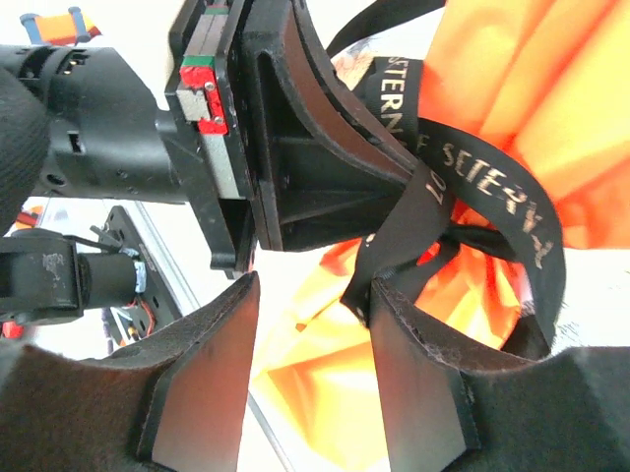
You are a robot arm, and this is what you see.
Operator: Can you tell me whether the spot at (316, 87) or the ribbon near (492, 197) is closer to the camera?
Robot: The spot at (316, 87).
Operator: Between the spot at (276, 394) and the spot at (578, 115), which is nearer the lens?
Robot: The spot at (578, 115).
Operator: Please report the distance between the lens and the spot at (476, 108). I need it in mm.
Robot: 166mm.
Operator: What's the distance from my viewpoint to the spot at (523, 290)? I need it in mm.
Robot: 188mm.
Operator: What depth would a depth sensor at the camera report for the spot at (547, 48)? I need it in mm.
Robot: 149mm.
